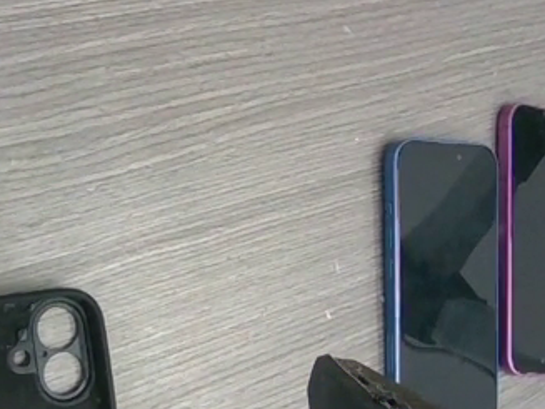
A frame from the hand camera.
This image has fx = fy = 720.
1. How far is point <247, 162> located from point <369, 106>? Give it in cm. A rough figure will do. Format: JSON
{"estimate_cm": 8}
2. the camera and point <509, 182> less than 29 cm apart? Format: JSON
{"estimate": false}
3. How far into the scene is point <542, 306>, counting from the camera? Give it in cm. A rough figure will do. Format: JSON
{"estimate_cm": 42}
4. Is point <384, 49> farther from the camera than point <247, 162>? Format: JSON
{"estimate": true}
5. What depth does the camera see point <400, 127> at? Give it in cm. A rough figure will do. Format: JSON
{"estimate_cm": 38}
